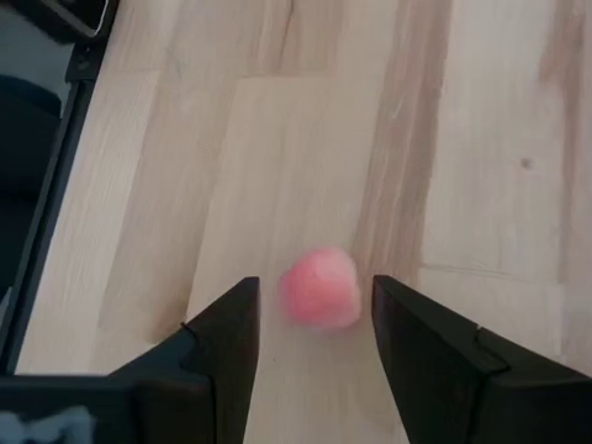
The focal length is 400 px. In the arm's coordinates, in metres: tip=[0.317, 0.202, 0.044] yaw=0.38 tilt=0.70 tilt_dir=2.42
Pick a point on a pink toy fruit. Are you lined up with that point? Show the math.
Pink toy fruit: at (321, 290)
Going straight down, the gripper lands at: (342, 300)
Error right in the image ≈ -0.007 m
Error up in the image ≈ 0.004 m
Image right, in the arm's axes = (cos(yaw), sin(yaw)) = (cos(0.38), sin(0.38)) = (0.929, 0.371)
Image up, in the arm's axes = (-sin(yaw), cos(yaw)) = (-0.371, 0.929)
Move = error right × image right + error up × image up = -0.007 × (0.929, 0.371) + 0.004 × (-0.371, 0.929) = (-0.008, 0.001) m
New position = tip + move = (0.317, 0.202) + (-0.008, 0.001) = (0.309, 0.203) m
Length of the move = √((-0.008)² + 0.001²) = 0.008 m
Lined up (within 0.02 m)? 0.008 < 0.02, so yes
